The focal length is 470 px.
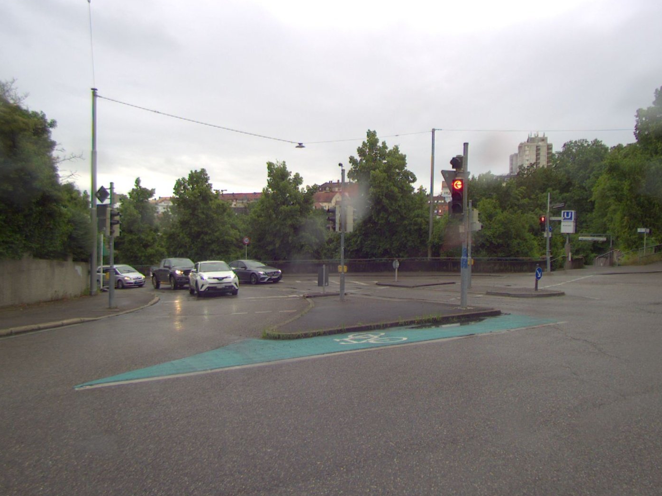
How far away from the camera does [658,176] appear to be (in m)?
31.0

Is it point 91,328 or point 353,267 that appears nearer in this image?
point 91,328

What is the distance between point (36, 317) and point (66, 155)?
7.94 metres

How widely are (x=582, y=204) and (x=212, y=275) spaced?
238 ft

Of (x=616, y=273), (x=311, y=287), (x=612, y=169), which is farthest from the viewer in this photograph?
(x=612, y=169)

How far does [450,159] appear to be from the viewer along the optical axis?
1155 cm

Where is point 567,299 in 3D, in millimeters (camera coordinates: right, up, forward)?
(6603, -1392, 13212)

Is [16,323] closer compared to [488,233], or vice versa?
[16,323]

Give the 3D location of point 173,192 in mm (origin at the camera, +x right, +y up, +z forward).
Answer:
(-14932, 5008, 43640)

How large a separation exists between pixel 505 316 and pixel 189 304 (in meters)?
9.80

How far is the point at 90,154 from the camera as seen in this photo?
20395 millimetres

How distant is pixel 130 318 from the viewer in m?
11.6

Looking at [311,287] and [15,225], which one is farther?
[311,287]

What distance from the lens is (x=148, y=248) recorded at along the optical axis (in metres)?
47.3

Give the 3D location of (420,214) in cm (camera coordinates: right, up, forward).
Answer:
(638, 234, 3360)

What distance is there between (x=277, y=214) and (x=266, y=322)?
110 feet

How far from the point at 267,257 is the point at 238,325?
31358 mm

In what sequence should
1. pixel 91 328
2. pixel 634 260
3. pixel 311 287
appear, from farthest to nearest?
pixel 634 260 > pixel 311 287 > pixel 91 328

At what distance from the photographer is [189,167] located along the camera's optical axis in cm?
4417

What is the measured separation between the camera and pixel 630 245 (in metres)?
31.2

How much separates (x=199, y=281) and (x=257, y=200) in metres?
21.9

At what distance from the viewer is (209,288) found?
64.8ft

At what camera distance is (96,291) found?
21041 mm
